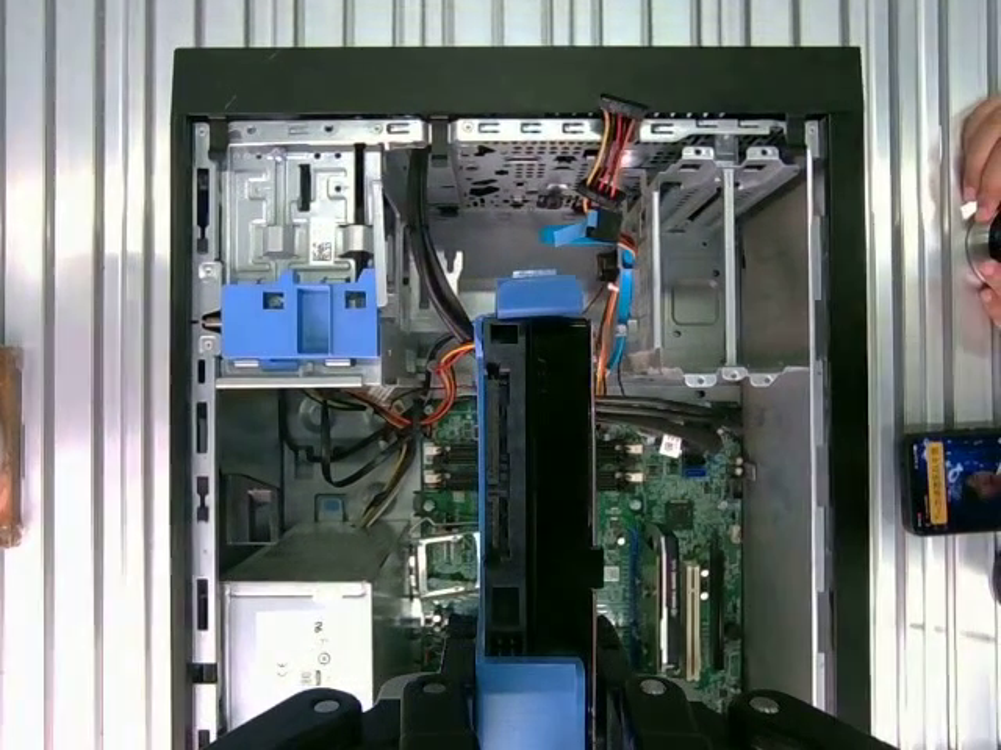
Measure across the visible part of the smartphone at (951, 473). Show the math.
Actual span ≈ 7.9 cm
Endpoints: (951, 432), (951, 533)
Span in pixels = 533 - 432 = 101 px
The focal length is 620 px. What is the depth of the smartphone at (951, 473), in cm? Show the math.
Distance from the camera = focal length × actual span / span in pixels = 620 × 7.9 / 101 = 48.5 cm
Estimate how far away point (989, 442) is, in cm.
47.6
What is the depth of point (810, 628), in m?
0.324
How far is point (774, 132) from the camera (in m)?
0.328
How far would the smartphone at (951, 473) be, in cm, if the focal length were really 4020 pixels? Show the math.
Distance from the camera = focal length × actual span / span in pixels = 4020 × 7.9 / 101 = 314.4 cm
